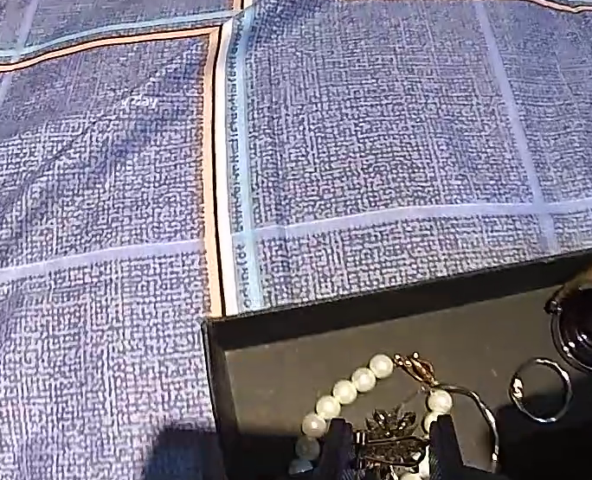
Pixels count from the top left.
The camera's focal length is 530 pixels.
Next: the spot at (458, 243) or the spot at (266, 0), which is closer to the camera?
A. the spot at (266, 0)
B. the spot at (458, 243)
B. the spot at (458, 243)
Tell me the distance between the spot at (91, 105) and the spot at (412, 445).
A. 243 millimeters
B. 151 millimeters
C. 391 millimeters
A. 243 millimeters
Please compute the straight-line distance between the spot at (523, 161) and the spot at (511, 34).
A. 95 millimeters
B. 150 millimeters
A. 95 millimeters
how about the spot at (91, 105), is it farther than 100 millimeters from the camera
A. Yes
B. No
A. Yes
Tell me if the spot at (523, 161) is nearer to the camera than 600 millimeters.
A. Yes
B. No
A. Yes
